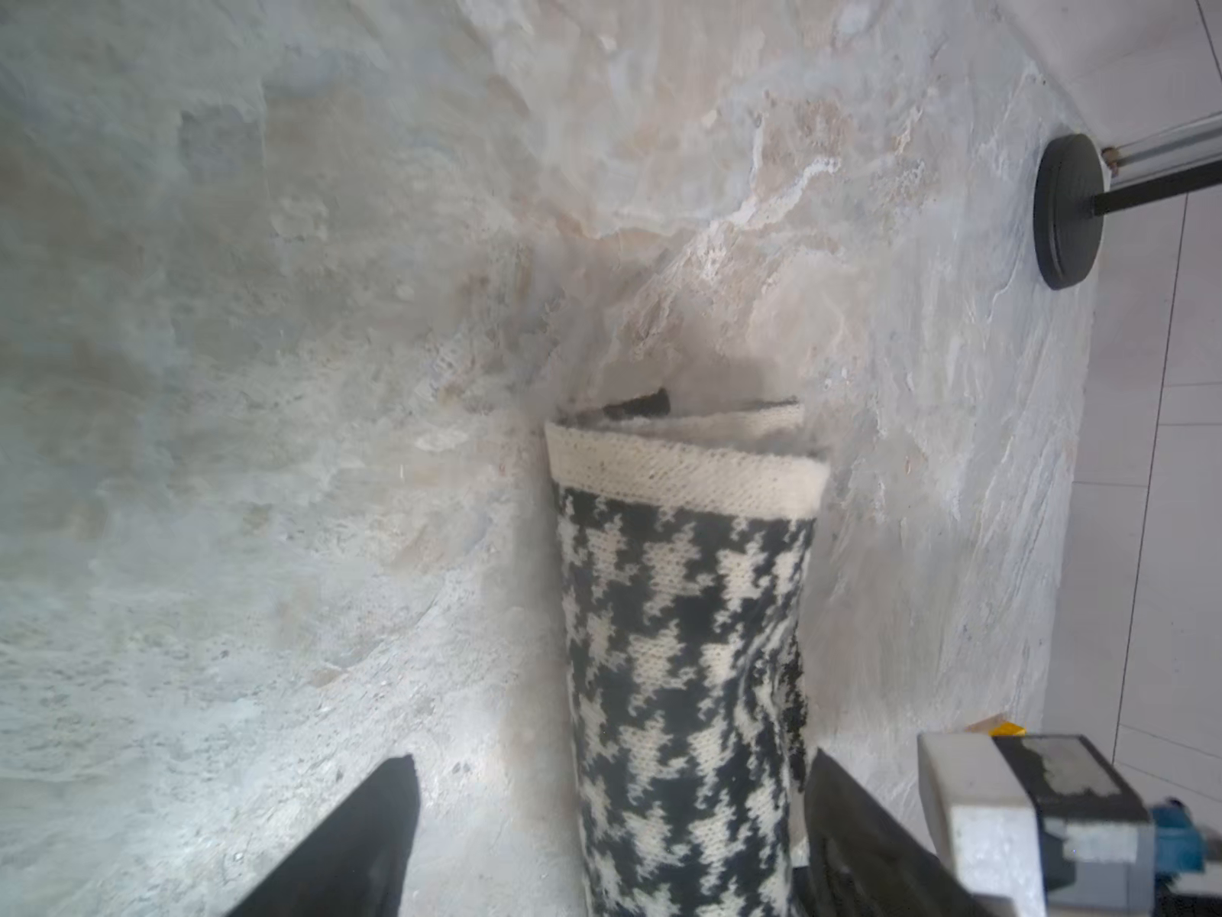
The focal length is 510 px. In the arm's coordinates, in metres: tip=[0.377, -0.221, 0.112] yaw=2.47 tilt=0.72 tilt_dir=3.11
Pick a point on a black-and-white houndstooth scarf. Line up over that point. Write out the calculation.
Black-and-white houndstooth scarf: at (687, 510)
Where the gripper would land: (453, 616)
Offset right in the picture ≈ 0.046 m
Offset up in the picture ≈ 0.037 m
Picture right, in the arm's axes = (cos(yaw), sin(yaw)) = (cos(2.47), sin(2.47)) = (-0.783, 0.622)
Picture up, in the arm's axes = (-sin(yaw), cos(yaw)) = (-0.622, -0.783)
Move = offset right × picture right + offset up × picture up = 0.046 × (-0.783, 0.622) + 0.037 × (-0.622, -0.783) = (-0.059, 0.000) m
Goal = tip + move = (0.377, -0.221) + (-0.059, 0.000) = (0.318, -0.221) m
Distance to move = √((-0.059)² + 0.000²) = 0.059 m
Already lined up (within 0.02 m)? 0.059 ≥ 0.02, so no
